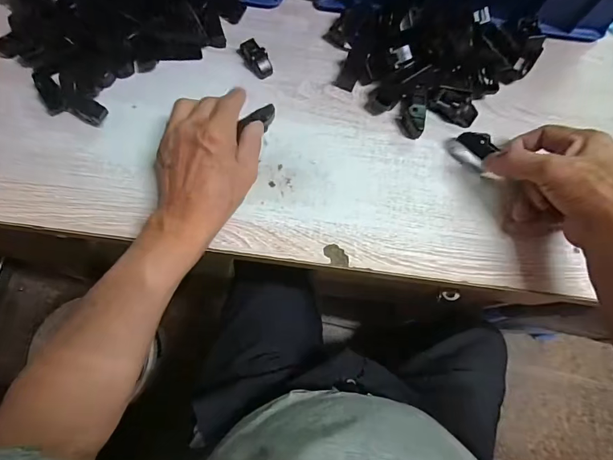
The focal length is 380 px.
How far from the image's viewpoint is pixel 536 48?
0.431m

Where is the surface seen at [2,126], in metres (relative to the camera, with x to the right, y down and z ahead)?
(-0.329, -0.113, 0.389)

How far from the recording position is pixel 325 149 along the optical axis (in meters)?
0.408

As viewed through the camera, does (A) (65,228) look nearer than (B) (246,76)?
Yes

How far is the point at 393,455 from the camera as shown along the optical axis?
30.7 cm

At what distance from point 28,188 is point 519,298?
636 mm

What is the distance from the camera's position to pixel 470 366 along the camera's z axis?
1.940ft

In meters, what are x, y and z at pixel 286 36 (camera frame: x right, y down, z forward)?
(-0.025, -0.223, 0.446)

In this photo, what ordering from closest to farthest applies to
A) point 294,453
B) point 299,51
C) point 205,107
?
1. point 294,453
2. point 205,107
3. point 299,51

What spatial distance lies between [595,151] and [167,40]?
42.9cm

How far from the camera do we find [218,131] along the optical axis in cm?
32.7

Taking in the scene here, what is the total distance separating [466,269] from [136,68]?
407 mm

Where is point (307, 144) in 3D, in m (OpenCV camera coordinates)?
(0.000, -0.090, 0.407)

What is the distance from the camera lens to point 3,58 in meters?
0.417

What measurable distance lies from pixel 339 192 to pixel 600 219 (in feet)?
0.697

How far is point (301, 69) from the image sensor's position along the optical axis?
433mm

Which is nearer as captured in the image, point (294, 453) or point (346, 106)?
point (294, 453)

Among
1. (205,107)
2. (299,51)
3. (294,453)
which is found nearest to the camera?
(294,453)

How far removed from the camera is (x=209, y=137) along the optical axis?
0.320 metres

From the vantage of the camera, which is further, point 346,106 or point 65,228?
point 346,106

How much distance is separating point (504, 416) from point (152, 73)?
1192 mm

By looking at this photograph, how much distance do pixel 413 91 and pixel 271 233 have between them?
217mm

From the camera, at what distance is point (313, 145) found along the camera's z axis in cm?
40.8
